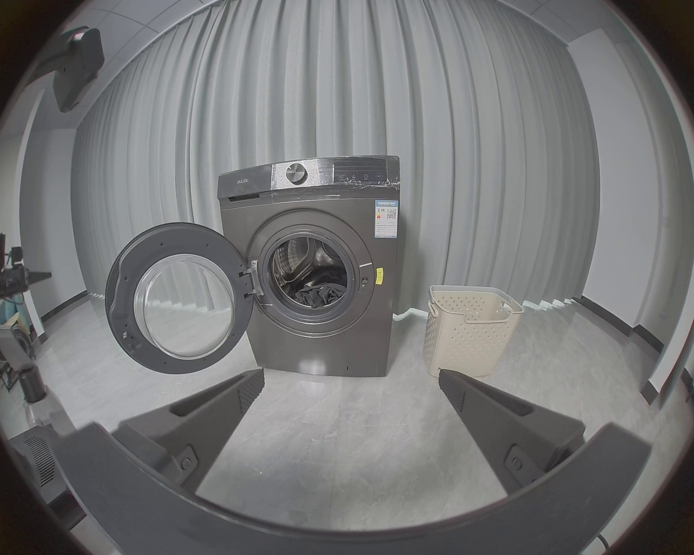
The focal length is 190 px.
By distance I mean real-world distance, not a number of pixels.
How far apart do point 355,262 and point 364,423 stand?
22.24 inches

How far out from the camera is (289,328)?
0.689 meters

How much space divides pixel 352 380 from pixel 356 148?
1.176 m

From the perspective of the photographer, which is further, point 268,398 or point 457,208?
point 457,208

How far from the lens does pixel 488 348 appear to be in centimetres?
62.3

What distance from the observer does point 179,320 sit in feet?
3.741

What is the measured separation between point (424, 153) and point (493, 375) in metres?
1.217

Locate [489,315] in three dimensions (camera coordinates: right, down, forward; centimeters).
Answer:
(71.5, 19.2, 79.4)

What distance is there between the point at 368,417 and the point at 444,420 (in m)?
0.279

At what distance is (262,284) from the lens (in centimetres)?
63.5

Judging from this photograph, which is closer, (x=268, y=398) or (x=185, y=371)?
(x=185, y=371)

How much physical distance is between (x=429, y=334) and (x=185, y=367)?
0.930 m

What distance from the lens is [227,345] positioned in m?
0.545

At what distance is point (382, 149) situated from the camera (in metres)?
0.912

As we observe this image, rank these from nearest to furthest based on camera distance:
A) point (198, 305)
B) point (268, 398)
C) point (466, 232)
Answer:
point (268, 398) → point (466, 232) → point (198, 305)

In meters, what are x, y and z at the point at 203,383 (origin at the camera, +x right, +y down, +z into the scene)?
(-0.665, 0.495, 0.665)

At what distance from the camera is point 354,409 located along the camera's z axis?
24.13 inches

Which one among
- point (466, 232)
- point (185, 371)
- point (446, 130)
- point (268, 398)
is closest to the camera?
point (185, 371)

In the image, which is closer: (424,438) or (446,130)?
(424,438)

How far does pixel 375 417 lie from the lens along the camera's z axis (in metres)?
0.576

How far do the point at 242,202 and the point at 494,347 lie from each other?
1.083 m

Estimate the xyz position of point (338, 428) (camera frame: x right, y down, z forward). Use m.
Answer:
(-0.029, 0.525, 0.540)

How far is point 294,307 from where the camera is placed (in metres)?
0.695
